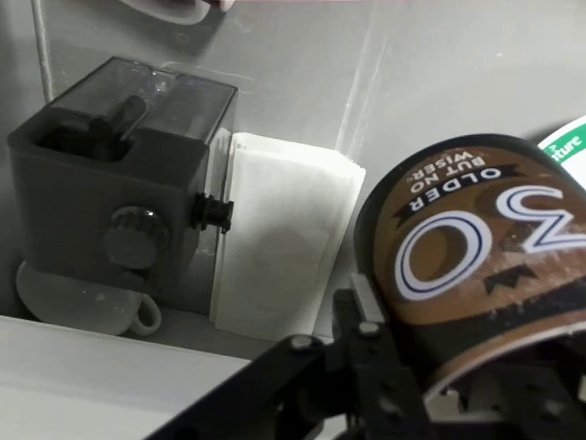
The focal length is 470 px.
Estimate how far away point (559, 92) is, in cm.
31.4
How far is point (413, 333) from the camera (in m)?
0.124
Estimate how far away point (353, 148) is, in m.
0.346
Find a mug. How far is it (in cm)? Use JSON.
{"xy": [79, 304], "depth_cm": 39.8}
